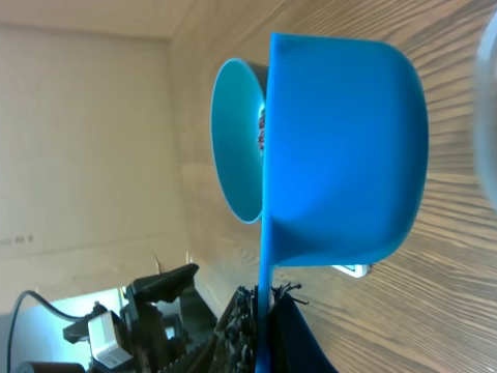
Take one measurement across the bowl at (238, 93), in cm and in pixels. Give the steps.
Real size: about 5.7 cm
Opposite edges: (211, 139), (257, 141)
Size in pixels = sqrt((257 - 211)^2 + (141 - 139)^2) = 46 px
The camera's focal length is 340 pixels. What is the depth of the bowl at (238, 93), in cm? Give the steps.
Depth = focal length * real size / size in pixels = 340 * 5.7 / 46 = 42.1 cm
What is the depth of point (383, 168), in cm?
8.9
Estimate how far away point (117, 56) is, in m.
0.963
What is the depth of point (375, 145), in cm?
8.9
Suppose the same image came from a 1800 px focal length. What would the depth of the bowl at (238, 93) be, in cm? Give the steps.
Depth = focal length * real size / size in pixels = 1800 * 5.7 / 46 = 223.0 cm
